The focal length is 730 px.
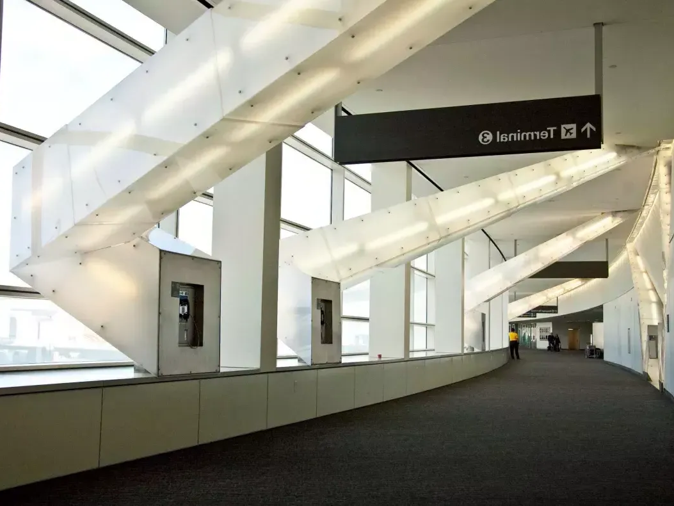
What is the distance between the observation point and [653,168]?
18224mm

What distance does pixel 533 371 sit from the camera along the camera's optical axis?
26.7m

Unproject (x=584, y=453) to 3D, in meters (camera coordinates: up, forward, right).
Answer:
(-2.24, 8.22, 2.77)

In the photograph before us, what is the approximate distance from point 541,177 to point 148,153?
11138mm

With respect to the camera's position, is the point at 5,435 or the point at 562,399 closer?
the point at 5,435

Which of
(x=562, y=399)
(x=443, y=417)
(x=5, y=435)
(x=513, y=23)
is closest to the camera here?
(x=5, y=435)

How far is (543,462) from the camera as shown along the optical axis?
7.54 m

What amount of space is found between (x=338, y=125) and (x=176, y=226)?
2934 mm

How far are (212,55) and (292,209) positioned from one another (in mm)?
7515

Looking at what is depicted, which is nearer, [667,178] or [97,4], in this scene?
[97,4]

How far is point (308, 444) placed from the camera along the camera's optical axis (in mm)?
8368

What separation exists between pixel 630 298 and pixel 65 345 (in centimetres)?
2807

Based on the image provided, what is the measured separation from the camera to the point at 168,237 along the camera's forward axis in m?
8.35

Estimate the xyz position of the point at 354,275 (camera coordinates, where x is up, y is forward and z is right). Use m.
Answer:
(-0.41, 13.24, 0.31)

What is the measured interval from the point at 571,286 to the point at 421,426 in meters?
42.3

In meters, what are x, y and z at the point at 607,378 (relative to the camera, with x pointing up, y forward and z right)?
(-4.10, 24.08, 8.86)

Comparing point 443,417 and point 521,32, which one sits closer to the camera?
point 521,32

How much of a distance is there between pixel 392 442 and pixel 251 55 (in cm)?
481

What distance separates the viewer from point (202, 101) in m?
6.36

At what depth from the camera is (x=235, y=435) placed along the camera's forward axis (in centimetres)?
887

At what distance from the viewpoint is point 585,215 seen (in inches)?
990

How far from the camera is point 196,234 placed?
34.9 ft

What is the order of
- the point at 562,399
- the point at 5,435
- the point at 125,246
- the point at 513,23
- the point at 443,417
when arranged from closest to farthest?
the point at 5,435 → the point at 125,246 → the point at 513,23 → the point at 443,417 → the point at 562,399
